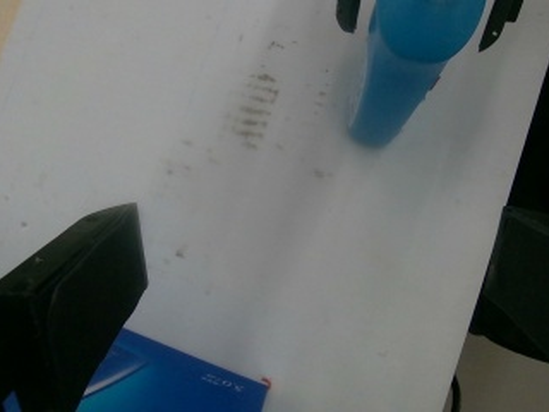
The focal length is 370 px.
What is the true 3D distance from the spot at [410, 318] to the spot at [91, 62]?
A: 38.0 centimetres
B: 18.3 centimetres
A
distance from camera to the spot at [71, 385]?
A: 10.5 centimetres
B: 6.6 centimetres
B
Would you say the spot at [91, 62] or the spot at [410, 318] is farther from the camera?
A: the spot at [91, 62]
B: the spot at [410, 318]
A
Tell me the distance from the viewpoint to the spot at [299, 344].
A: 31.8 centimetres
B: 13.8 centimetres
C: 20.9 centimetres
A
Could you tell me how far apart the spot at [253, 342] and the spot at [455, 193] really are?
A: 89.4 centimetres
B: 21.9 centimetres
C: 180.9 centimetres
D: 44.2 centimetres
B
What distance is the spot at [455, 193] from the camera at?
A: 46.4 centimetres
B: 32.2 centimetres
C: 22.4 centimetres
B
